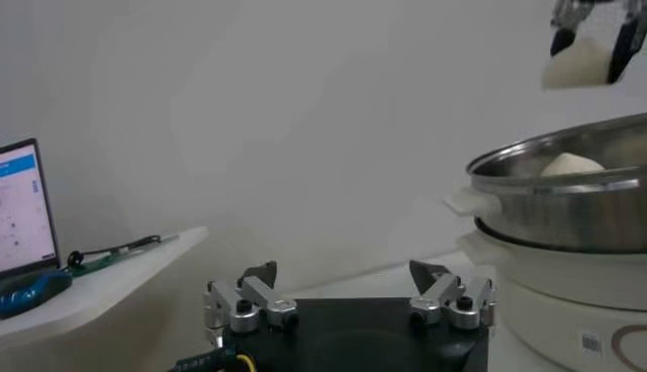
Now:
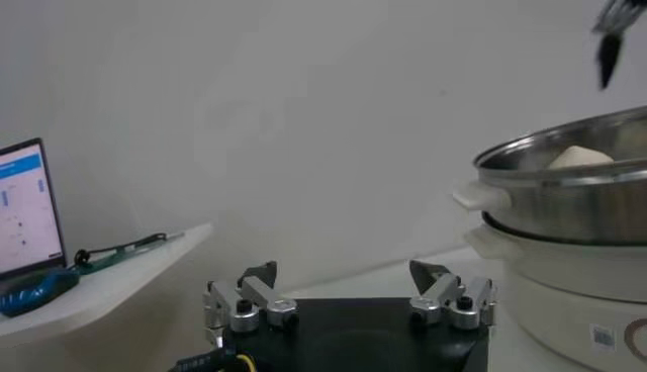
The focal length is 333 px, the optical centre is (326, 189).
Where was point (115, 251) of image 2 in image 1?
[109, 252]
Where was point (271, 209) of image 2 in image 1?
[266, 212]
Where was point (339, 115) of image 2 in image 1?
[334, 119]
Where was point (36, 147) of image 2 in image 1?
[31, 147]
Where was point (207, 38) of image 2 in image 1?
[204, 41]
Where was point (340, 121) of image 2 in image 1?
[335, 125]
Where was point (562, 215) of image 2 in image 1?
[552, 222]
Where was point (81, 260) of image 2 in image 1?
[74, 261]
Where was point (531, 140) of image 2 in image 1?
[524, 146]
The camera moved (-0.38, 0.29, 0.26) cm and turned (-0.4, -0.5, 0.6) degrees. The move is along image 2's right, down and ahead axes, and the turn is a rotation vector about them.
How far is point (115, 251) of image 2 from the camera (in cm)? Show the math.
Match in image 1: (109, 252)
Lens distortion: small
Corrected for the turn = (109, 252) rotated by (0.4, 0.5, -0.6) degrees = (114, 251)
Disparity in x = 114 - 115 = -1 px, too small to triangulate
Depth ~ 56.3 cm
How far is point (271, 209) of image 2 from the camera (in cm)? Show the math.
Match in image 1: (266, 212)
Lens distortion: small
Corrected for the turn = (266, 212) rotated by (0.4, 0.5, -0.6) degrees = (269, 210)
Disparity in x = 269 - 271 = -2 px, too small to triangulate
Depth ~ 72.5 cm
